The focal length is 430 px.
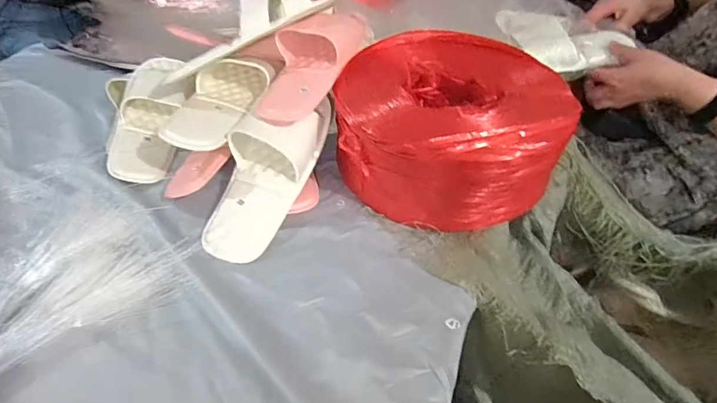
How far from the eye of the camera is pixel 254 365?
408mm

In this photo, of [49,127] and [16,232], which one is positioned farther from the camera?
[49,127]

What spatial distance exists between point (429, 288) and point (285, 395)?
187 millimetres

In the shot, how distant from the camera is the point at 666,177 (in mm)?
768

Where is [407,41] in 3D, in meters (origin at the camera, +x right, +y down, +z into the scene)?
(0.067, -0.222, 0.599)

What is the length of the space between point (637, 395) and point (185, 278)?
503mm

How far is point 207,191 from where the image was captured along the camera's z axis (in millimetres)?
565

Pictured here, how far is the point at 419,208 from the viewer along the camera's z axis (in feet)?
1.755

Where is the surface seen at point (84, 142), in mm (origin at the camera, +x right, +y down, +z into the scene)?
(-413, -88, 628)

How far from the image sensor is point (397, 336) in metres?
0.439

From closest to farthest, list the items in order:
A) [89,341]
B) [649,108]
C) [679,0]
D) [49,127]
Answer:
1. [89,341]
2. [49,127]
3. [649,108]
4. [679,0]

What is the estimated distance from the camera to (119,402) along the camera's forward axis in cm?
37.6

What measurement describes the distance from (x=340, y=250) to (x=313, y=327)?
10.1cm

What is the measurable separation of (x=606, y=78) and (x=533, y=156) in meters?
0.357

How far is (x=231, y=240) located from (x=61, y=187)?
0.259 m

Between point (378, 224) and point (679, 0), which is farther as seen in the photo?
point (679, 0)

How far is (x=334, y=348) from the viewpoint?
0.428 m

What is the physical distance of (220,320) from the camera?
434 mm

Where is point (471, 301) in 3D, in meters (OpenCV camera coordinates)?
(0.120, 0.107, 0.471)

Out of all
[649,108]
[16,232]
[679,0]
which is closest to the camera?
[16,232]

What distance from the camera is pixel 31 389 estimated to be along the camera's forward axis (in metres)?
0.377

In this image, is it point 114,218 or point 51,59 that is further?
point 51,59

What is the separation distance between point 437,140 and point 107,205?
0.412 m
